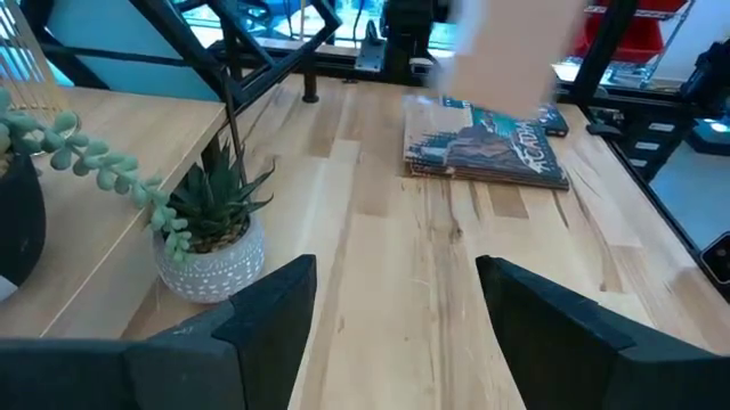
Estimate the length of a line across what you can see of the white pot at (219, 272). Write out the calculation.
Physical size: about 8.8 cm
Edge pixels: (160, 272), (262, 254)
Apparent size = sqrt((262 - 160)^2 + (272 - 254)^2) = 104 px
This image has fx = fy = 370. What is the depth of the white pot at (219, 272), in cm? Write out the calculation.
Distance = focal length * physical size / apparent size = 370 * 8.8 / 104 = 31.3 cm
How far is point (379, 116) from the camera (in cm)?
63.9
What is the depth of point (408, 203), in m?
0.475
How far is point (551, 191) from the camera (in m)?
0.514
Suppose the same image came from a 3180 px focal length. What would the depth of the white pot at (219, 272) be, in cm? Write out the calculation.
Distance = focal length * physical size / apparent size = 3180 * 8.8 / 104 = 269.1 cm
